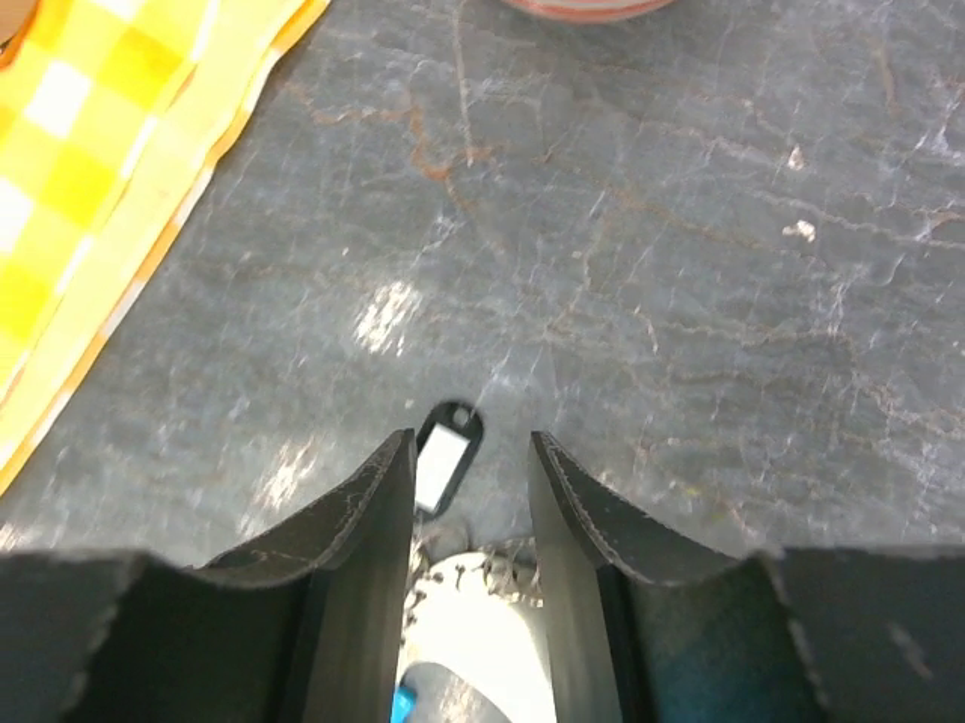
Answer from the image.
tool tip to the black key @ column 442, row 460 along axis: 3.4 cm.
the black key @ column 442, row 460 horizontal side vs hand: Left.
